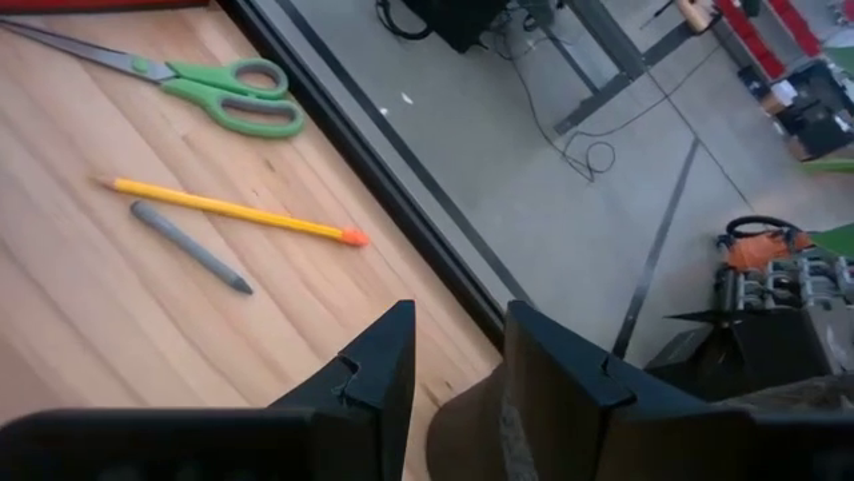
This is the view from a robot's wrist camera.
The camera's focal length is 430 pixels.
Q1. Given the gripper's current pointing direction, how far ahead of the fingertips is the yellow pencil in cm? A rough figure will do.
A1. approx. 23 centimeters

Q2. If you want to line up with the yellow pencil, is it a left or a right move?
A2. left

Q3. how far till the fingertips are even with the grey crayon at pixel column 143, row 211
In cm, please. A rough figure will do.
A3. approx. 16 centimeters

Q4. Which direction and how far sideways to align the fingertips with the grey crayon in cm? A rough figure will do.
A4. 18 centimeters left

